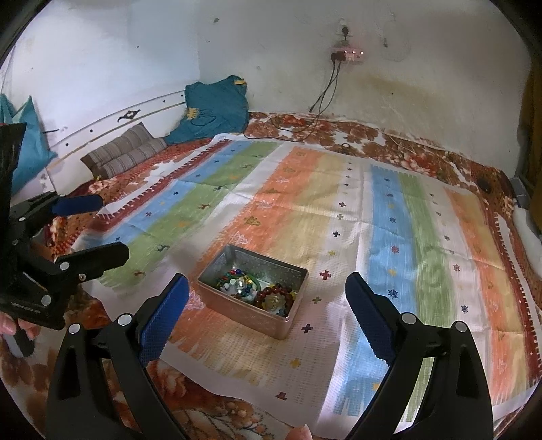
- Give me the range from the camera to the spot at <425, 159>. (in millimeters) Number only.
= 734
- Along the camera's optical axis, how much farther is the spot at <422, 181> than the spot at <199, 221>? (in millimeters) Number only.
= 174
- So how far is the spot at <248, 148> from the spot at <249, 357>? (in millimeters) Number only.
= 759
